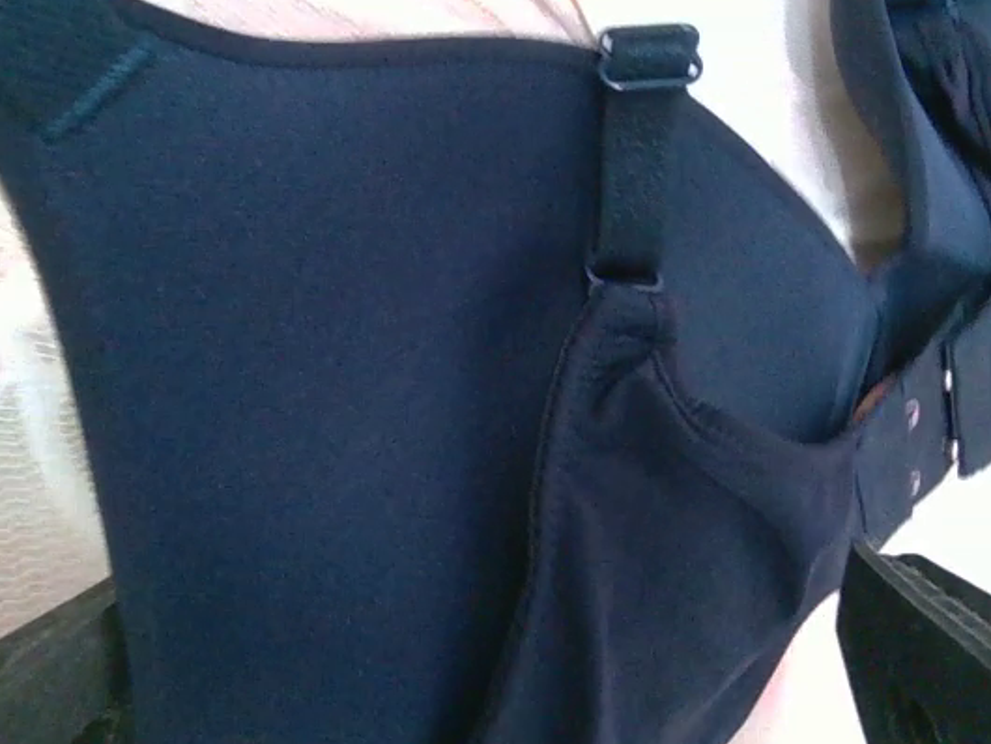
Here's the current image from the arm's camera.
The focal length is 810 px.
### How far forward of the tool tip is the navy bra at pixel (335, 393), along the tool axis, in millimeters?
About 35mm, forward only.

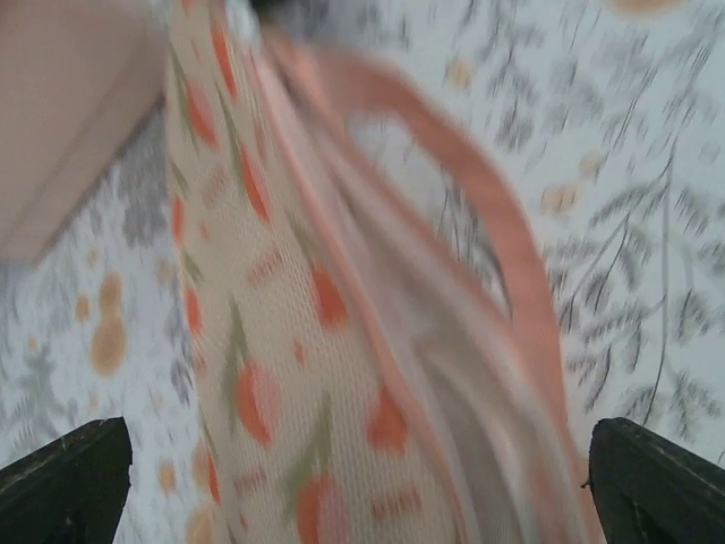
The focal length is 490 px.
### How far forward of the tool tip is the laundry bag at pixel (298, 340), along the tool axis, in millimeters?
About 70mm, forward only.

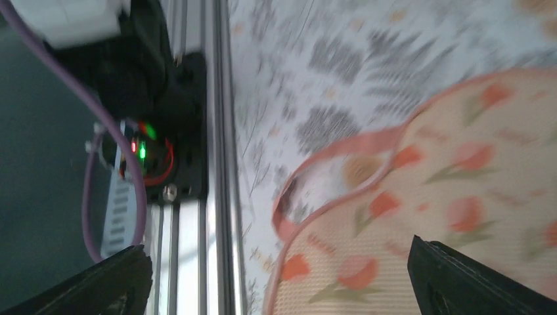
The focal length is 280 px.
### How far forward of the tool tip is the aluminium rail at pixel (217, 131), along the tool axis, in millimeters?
About 223mm, forward only.

